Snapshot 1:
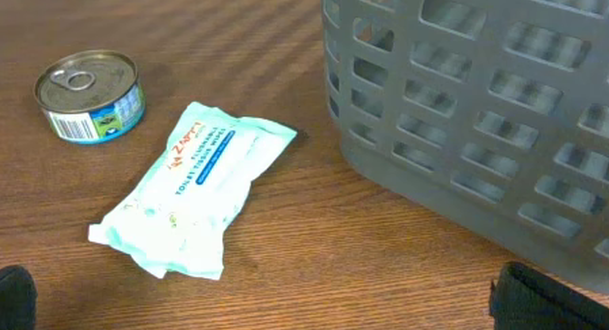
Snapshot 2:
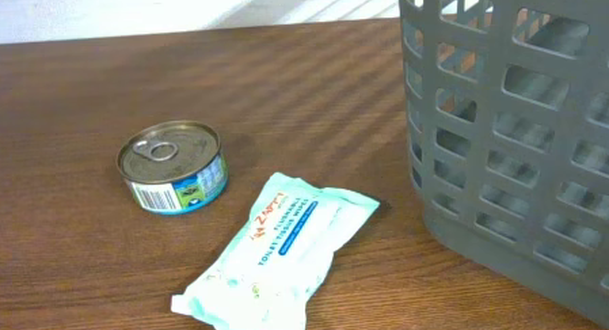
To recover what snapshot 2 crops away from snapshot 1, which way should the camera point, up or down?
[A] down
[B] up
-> A
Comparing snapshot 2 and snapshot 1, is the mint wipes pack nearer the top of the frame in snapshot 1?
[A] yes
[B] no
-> A
